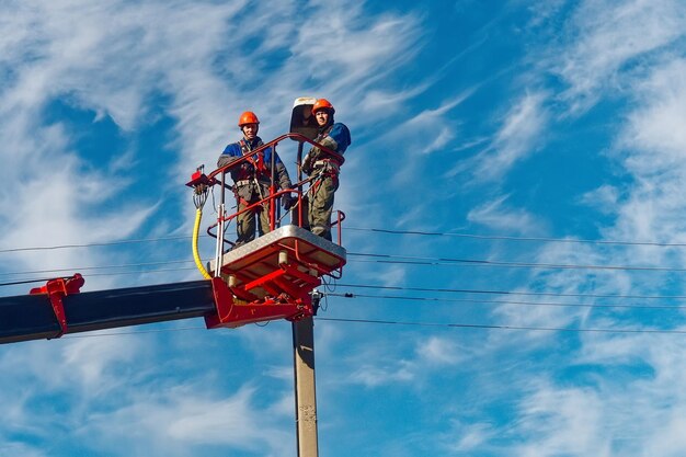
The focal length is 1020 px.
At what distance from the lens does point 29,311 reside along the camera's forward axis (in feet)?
39.1

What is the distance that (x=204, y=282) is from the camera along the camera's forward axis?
1395cm

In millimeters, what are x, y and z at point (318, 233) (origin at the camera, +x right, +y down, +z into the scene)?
(-359, 80, 14852)

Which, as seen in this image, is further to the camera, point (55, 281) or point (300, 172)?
point (300, 172)

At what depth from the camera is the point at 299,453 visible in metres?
13.4

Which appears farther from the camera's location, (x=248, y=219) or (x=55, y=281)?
(x=248, y=219)

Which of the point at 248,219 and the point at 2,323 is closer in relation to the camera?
the point at 2,323

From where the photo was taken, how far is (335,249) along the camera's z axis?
14.4m

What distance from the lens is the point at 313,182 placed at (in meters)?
15.4

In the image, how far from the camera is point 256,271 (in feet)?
48.3

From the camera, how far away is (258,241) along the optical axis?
14.2 meters

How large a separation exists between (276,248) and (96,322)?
2779 mm

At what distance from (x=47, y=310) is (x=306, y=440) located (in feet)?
12.4

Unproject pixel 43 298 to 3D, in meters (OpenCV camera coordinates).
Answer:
(-3.55, 0.83, 12.09)

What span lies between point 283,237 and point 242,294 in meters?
1.44

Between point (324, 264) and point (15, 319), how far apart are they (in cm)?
459

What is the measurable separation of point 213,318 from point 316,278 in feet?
5.26

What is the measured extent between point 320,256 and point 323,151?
5.82 ft

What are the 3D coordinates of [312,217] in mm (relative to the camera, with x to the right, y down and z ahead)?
(-446, -162, 15117)

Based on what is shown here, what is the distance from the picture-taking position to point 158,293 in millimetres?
13219

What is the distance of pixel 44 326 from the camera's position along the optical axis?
12023 mm
